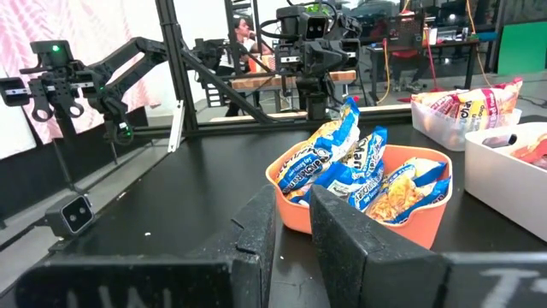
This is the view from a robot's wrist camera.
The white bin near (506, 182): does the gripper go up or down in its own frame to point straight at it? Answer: Down.
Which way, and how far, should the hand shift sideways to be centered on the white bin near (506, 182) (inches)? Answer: 10.4 in right.
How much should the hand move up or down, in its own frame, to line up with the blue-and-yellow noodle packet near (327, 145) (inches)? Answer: 1.7 in down.
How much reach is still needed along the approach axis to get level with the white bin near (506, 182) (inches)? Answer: Approximately 7.7 in.
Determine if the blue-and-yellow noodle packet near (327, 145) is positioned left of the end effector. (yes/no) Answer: No.
